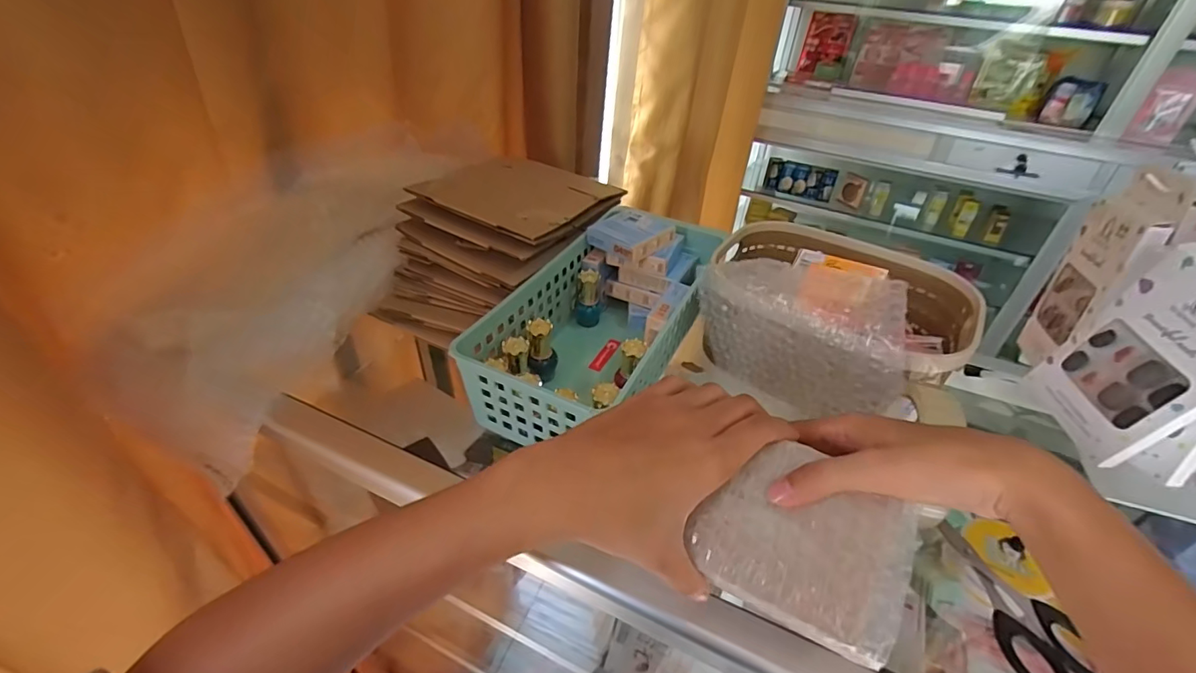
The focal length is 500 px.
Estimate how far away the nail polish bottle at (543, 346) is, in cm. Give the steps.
Edges: (540, 317), (544, 383)
Actual size: about 6.0 cm
Apparent size = sqrt((544 - 540)^2 + (383 - 317)^2) = 66 px
Distance = focal length * actual size / apparent size = 500 * 6.0 / 66 = 45.5 cm
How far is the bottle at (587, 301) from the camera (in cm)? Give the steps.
Edges: (588, 269), (588, 327)
Actual size: about 6.0 cm
Apparent size = 327 - 269 = 58 px
Distance = focal length * actual size / apparent size = 500 * 6.0 / 58 = 51.7 cm
